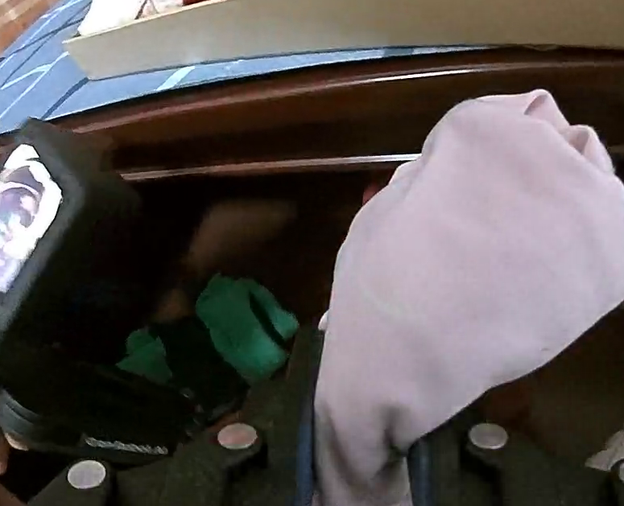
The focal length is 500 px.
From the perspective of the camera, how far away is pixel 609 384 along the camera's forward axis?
0.658 feet

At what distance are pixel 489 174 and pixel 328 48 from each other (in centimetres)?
11.7

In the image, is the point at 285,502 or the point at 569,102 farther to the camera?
the point at 569,102

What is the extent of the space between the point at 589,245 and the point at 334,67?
12.0cm

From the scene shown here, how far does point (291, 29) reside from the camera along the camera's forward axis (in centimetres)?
18.0

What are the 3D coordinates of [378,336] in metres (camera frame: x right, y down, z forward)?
(0.012, 0.015, 0.088)

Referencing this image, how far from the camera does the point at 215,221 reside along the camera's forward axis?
37.8 centimetres

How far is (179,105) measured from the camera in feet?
0.679

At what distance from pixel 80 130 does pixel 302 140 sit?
13.0 centimetres

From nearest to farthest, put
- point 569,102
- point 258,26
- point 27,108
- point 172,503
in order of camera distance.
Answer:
1. point 172,503
2. point 569,102
3. point 258,26
4. point 27,108

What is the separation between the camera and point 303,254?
0.325m

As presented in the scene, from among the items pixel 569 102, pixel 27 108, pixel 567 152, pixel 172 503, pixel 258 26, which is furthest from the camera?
pixel 27 108

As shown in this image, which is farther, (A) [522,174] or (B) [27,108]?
(B) [27,108]

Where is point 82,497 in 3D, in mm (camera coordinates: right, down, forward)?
(-36, 39, 65)

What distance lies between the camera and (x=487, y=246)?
0.279 feet

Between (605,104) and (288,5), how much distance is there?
0.395 feet

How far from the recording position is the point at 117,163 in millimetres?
264

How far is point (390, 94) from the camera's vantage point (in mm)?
169

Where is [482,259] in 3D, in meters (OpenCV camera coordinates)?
(0.030, 0.001, 0.085)

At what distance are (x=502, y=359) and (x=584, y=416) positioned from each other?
6.26 inches

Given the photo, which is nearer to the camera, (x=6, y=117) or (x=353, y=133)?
(x=353, y=133)

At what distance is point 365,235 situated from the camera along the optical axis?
0.098 metres

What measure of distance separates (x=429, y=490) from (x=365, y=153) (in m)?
0.151
